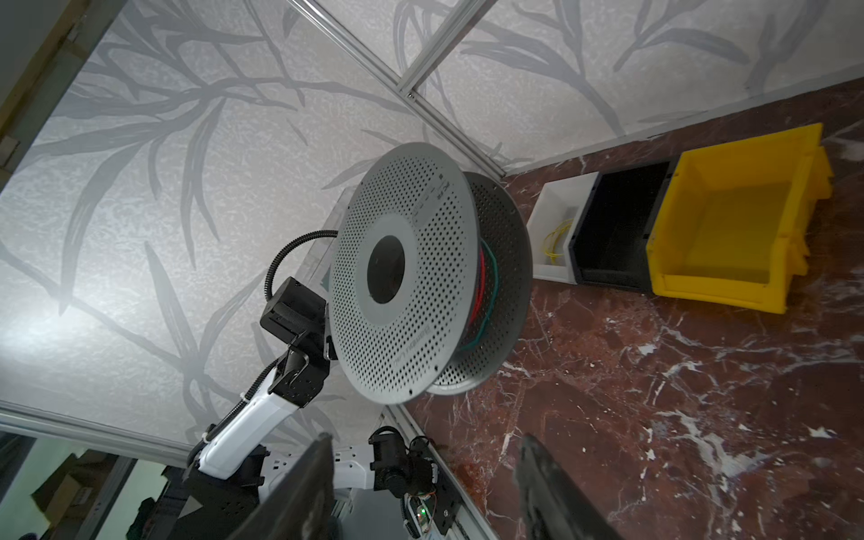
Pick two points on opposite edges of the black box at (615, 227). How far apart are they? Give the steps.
Real size ≈ 18.3 cm
Endpoints: (604, 286), (628, 168)
Size in pixels = √((628 - 604)² + (286 - 168)²) = 120 px
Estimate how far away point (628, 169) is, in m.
0.479
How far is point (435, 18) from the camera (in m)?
0.622
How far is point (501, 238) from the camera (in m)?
0.244
